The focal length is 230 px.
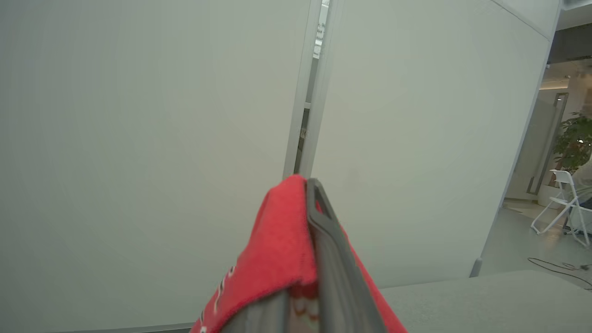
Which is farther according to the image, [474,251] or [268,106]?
[474,251]

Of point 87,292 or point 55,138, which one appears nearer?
point 55,138

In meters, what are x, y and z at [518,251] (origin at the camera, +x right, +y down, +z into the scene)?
(1.899, 0.733, 1.842)

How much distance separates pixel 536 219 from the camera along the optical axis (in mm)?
2590

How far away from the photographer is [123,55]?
18.38 inches

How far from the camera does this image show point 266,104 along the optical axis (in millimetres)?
591

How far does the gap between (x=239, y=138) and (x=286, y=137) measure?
0.415 feet

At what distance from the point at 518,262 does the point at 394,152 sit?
5.954 ft

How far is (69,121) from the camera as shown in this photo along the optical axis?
1.528 ft

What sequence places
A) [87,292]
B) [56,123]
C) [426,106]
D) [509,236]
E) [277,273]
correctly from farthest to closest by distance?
[509,236]
[426,106]
[87,292]
[56,123]
[277,273]

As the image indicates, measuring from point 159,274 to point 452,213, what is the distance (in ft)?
3.449

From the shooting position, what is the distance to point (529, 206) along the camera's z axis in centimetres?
314.2

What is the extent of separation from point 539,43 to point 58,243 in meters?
1.738

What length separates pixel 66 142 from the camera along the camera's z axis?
473 mm

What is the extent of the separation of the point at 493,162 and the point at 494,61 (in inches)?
15.67

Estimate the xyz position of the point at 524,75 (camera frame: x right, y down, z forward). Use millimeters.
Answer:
(923, -367, 867)

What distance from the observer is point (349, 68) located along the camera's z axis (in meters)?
0.636

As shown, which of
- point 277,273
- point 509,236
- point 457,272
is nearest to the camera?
point 277,273

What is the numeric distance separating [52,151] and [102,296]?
387 millimetres

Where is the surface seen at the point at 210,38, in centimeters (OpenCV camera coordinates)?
(-19.4, -29.1, 51.1)

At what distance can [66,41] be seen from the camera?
0.428 metres

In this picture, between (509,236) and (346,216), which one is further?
(509,236)

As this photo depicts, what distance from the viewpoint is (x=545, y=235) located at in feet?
7.590
